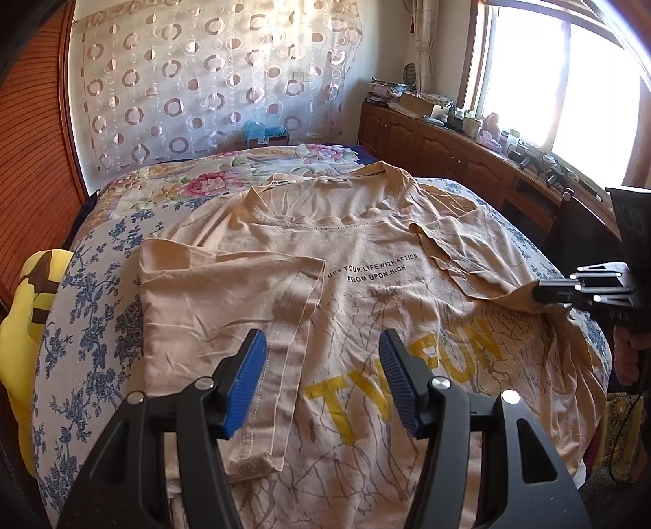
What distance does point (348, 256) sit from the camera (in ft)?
0.78

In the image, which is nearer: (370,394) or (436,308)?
(370,394)

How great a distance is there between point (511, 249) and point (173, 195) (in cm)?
107.0

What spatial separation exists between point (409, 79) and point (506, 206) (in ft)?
5.01

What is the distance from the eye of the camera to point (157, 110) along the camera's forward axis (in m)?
1.23

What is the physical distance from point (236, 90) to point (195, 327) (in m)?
1.94

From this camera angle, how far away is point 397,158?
1.74 metres

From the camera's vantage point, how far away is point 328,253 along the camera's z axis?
237 millimetres

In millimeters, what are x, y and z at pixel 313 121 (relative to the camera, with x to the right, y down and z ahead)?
(-79, -1234, 1817)

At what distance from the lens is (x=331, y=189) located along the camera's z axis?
13.16 inches

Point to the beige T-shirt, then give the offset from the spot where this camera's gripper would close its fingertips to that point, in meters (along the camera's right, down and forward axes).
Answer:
(366,292), offset (0.036, -0.016, 0.074)

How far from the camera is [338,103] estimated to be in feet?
5.81

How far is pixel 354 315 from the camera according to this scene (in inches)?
7.40

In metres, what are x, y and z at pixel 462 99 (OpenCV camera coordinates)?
(1.064, -1.312, 1.362)

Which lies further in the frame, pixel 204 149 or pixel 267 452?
pixel 204 149

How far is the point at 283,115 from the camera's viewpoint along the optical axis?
1.70 metres

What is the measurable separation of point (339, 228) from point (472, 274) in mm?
153

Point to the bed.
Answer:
[81,326]

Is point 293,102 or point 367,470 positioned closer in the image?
point 367,470
